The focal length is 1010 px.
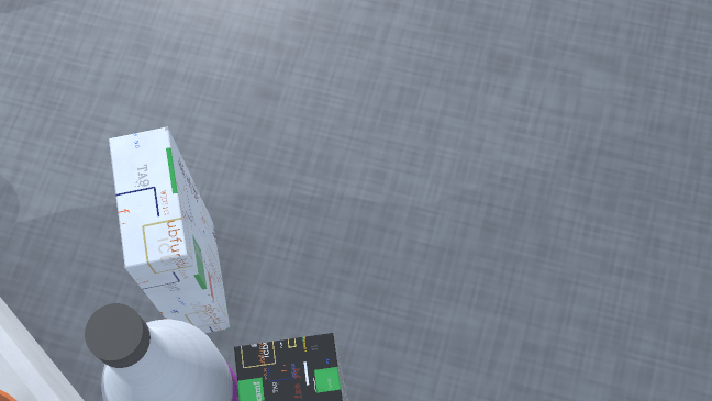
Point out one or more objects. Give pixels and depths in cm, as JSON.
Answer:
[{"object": "bottle", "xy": [169, 389], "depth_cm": 56.9}, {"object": "box", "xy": [167, 231], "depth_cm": 65.1}]

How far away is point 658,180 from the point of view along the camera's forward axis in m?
0.850

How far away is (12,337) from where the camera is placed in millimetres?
705

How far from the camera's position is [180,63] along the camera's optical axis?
2.986 ft

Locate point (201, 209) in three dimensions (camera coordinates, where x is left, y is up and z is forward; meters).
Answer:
(0.120, -0.007, 0.783)

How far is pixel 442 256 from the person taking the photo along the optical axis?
2.730ft

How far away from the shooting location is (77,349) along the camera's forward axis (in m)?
0.813

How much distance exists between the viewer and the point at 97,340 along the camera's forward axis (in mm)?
505

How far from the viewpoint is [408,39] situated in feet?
2.987

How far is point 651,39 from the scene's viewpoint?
0.901 m
